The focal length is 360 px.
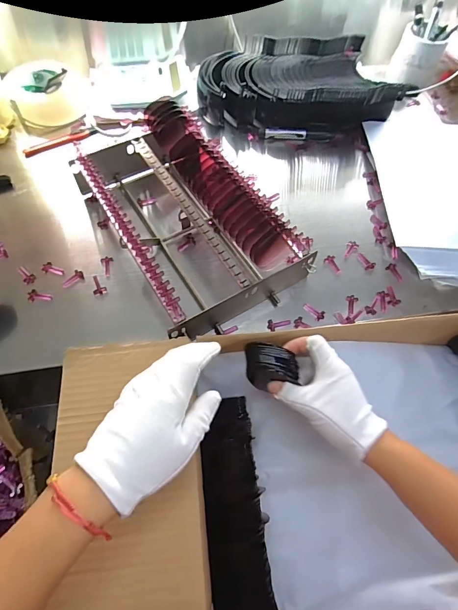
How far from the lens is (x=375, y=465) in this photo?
0.336 metres

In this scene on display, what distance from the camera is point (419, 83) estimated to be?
753 mm

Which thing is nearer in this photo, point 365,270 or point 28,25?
point 365,270

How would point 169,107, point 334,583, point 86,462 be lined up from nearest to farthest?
1. point 86,462
2. point 334,583
3. point 169,107

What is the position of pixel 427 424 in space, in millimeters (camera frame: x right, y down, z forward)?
(241, 146, 434)

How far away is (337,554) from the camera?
14.10 inches

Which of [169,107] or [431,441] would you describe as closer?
[431,441]

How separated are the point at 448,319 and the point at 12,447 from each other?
54.1 centimetres

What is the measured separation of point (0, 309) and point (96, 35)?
0.621 meters

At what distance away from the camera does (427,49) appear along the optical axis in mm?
690

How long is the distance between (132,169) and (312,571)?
57.3 centimetres

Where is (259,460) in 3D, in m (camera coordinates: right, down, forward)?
(0.034, 0.177, 0.403)

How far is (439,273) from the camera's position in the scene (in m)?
0.495

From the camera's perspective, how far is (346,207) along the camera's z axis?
564 millimetres

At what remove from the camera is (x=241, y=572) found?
32.6cm

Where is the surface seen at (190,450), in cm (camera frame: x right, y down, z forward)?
(-2.9, 11.2, 27.6)

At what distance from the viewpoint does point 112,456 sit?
0.257m

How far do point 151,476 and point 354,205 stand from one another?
0.493 m

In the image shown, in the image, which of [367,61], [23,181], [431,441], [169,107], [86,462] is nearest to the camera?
[86,462]

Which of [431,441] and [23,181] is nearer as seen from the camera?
[431,441]

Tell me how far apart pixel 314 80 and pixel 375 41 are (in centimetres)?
28.1

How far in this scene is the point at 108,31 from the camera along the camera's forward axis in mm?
724

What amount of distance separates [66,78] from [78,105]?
45 millimetres
